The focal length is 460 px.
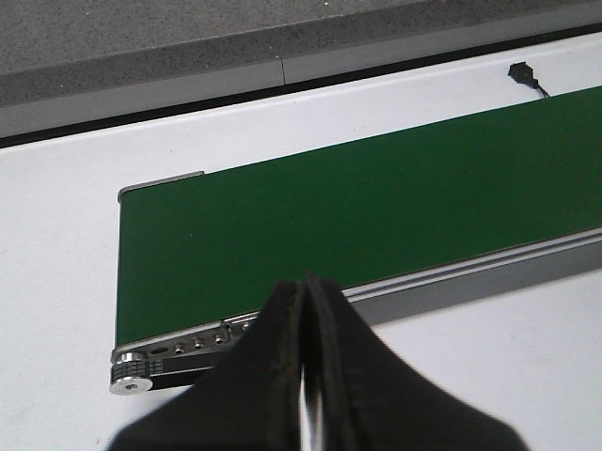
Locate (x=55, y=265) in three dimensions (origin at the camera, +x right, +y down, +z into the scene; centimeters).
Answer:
(-23.9, 5.7, 45.6)

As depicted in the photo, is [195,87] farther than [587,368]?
Yes

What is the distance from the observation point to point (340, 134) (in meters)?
0.547

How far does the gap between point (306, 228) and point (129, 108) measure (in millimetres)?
327

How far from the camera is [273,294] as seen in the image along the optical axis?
0.103 metres

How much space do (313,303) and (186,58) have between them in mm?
496

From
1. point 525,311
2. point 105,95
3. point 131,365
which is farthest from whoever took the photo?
point 105,95

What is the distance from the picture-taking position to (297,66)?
22.83 inches

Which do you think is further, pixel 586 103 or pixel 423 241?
pixel 586 103

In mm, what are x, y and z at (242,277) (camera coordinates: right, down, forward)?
(-45, 54, 353)

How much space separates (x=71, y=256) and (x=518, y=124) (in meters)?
0.446

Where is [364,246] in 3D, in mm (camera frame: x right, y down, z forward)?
(49, 31, 361)

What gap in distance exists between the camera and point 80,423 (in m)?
0.361

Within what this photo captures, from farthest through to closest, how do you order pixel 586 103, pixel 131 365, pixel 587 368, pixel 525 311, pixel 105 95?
pixel 105 95 → pixel 586 103 → pixel 525 311 → pixel 587 368 → pixel 131 365

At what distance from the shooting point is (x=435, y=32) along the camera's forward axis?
1.900ft

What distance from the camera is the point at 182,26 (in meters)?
0.542

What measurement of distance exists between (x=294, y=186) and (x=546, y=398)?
25.3 cm

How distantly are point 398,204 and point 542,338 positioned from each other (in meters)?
0.157

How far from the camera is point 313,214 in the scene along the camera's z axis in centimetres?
38.6

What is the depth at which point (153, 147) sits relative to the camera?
1.823ft

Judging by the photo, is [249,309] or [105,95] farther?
[105,95]

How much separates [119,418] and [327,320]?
0.340 metres

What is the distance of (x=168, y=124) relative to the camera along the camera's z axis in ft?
1.905
